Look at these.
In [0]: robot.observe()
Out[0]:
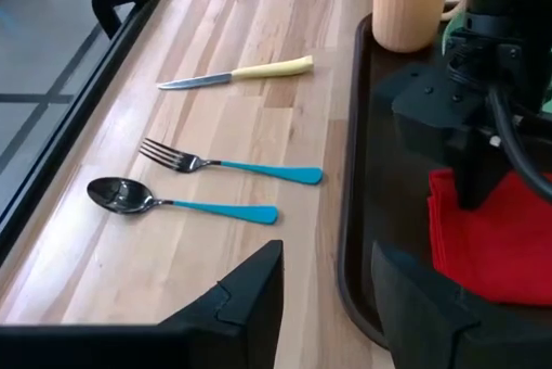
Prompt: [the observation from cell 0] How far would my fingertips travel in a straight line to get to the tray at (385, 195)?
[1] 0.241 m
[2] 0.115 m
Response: 1

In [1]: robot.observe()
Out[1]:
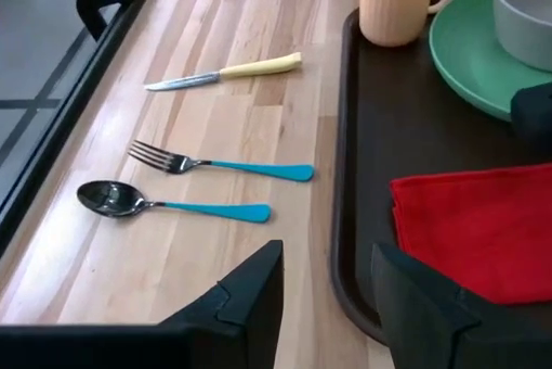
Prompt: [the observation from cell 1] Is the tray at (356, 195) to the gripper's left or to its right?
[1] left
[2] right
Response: 2

